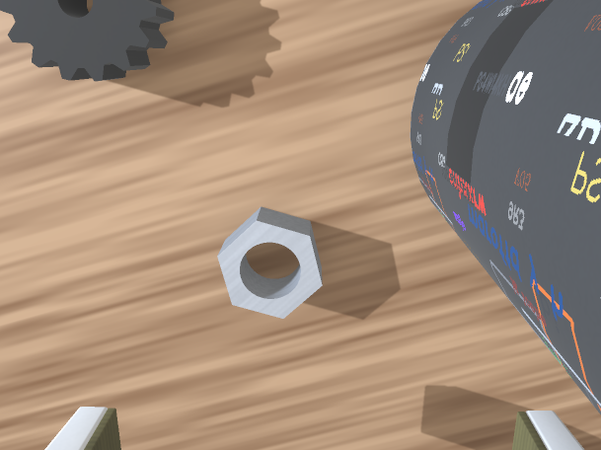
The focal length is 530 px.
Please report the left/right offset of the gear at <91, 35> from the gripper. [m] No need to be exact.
0.05 left
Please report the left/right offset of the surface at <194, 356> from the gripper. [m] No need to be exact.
0.04 left
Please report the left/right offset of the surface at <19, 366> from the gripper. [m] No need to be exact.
0.09 left
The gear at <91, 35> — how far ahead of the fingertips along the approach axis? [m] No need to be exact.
0.03
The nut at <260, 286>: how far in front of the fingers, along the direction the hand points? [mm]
42
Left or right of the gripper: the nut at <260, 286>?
left
